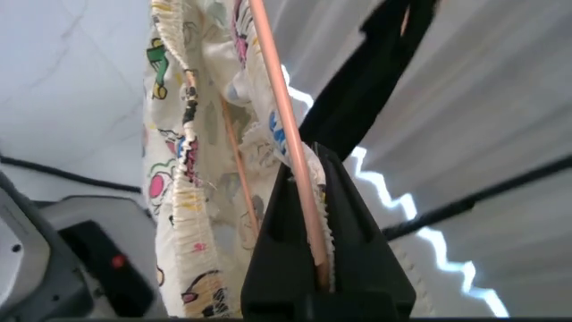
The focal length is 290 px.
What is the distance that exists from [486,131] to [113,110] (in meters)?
1.45

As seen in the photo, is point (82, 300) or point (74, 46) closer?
point (82, 300)

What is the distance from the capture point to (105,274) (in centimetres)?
71.2

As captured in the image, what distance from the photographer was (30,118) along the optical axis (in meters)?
0.98

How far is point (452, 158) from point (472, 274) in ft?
2.17

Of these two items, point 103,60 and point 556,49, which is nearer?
point 556,49

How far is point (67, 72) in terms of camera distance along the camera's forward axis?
1.11 metres

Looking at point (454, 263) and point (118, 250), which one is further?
point (454, 263)

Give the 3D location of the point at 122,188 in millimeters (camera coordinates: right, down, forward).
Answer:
(-581, 99, 1031)

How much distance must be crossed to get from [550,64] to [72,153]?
1571 mm

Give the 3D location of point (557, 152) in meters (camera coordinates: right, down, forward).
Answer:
(0.911, -0.028, 0.945)

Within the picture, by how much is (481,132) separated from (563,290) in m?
0.76

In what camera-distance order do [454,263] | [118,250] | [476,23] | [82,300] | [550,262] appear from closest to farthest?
[82,300] < [118,250] < [476,23] < [550,262] < [454,263]

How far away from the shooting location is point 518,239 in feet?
3.94

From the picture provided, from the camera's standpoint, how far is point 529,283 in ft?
4.13

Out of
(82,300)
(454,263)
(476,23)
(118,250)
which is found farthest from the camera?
(454,263)

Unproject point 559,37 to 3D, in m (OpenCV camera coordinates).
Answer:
(0.782, -0.352, 0.807)

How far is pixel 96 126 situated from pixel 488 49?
1.42 meters

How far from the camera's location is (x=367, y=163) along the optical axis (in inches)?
59.40

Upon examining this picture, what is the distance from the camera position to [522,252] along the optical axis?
1.22 m

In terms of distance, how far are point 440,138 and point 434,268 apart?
647 mm

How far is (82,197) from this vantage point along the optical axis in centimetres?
77.8

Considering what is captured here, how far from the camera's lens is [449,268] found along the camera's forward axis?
141.6 cm
